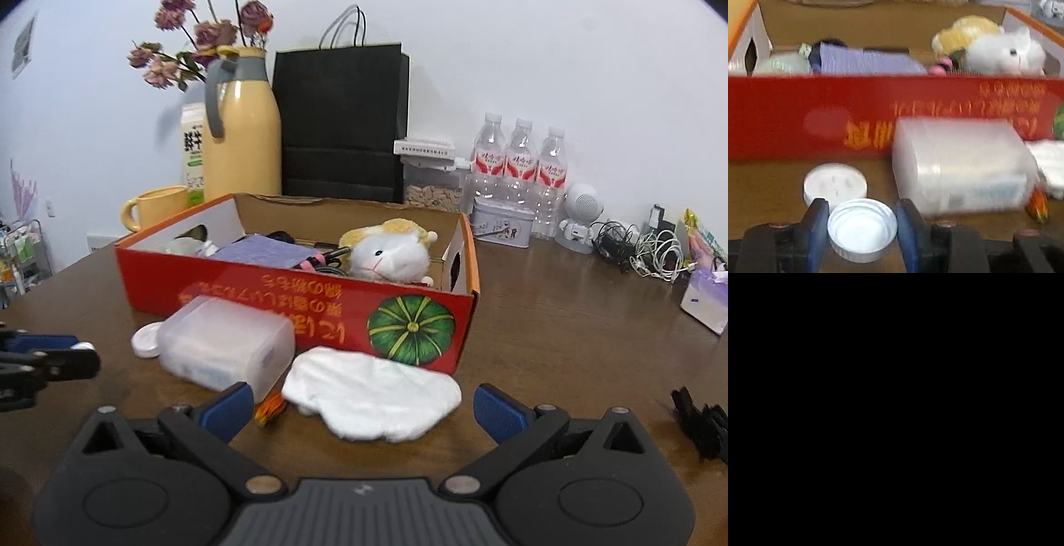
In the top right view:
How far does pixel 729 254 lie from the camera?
0.092 metres

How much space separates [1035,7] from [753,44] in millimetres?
621

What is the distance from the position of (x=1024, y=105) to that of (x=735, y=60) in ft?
0.733

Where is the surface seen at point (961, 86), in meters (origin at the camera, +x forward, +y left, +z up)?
(0.257, -0.046, 0.034)

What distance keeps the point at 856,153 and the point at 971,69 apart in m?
0.155

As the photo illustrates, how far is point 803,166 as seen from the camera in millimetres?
264

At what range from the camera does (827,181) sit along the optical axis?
0.240 meters

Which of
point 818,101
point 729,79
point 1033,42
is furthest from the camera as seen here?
point 1033,42

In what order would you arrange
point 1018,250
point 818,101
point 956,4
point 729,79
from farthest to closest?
point 956,4 → point 818,101 → point 729,79 → point 1018,250

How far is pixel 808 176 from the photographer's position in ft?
0.789

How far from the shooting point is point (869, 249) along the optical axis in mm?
131

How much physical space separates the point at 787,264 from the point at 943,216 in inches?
5.90

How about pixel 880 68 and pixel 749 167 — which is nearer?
pixel 749 167

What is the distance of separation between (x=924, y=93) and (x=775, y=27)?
25.3 cm

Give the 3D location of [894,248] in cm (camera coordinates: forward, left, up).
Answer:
(21.1, 0.0, -6.4)

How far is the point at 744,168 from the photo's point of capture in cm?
25.4

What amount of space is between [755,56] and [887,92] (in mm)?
167

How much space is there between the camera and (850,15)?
43.6 centimetres

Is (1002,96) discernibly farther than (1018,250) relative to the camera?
Yes

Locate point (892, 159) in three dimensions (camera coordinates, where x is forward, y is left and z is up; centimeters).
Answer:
(28.1, 0.3, -1.7)

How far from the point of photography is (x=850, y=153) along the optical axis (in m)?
0.271

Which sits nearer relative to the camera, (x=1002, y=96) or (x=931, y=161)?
(x=931, y=161)

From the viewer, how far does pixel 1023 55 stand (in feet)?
1.096
